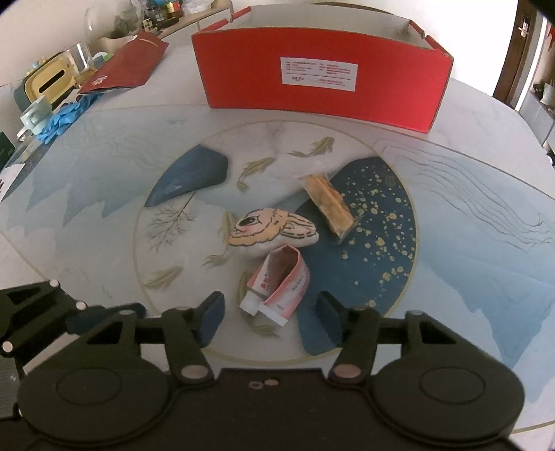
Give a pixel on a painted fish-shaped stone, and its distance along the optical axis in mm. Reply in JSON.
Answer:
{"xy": [271, 231], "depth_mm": 152}

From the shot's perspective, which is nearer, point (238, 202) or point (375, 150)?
point (238, 202)

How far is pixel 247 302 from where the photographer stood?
0.155 metres

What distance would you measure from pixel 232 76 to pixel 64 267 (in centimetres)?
27.0

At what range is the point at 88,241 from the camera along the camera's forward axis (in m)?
0.205

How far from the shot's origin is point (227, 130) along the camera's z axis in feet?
0.877

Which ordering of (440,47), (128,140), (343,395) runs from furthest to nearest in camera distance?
1. (128,140)
2. (440,47)
3. (343,395)

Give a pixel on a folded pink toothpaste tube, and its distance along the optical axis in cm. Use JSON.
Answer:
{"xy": [278, 288], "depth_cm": 14.2}

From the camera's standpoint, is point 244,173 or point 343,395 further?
point 244,173

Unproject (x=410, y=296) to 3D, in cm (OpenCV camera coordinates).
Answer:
(9.6, 4.2, 15.8)

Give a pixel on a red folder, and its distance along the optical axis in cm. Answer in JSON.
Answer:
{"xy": [125, 66], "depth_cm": 38.8}

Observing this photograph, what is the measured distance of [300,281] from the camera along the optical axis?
6.00 inches

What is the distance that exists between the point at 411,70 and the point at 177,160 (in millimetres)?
255

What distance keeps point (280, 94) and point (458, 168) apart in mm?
213

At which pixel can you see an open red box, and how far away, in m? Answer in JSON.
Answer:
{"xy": [320, 80], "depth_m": 0.230}

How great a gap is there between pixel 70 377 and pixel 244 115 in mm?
299

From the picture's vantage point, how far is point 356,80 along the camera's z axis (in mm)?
218

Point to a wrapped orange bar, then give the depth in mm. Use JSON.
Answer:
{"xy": [329, 205], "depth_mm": 184}

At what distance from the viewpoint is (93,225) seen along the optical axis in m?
0.215

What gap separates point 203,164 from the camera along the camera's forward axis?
0.241 metres

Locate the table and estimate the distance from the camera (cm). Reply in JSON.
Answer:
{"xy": [468, 222], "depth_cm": 18.4}

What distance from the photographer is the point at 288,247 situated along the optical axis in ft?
0.502

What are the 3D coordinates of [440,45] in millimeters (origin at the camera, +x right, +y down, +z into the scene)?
(184, -210, 177)
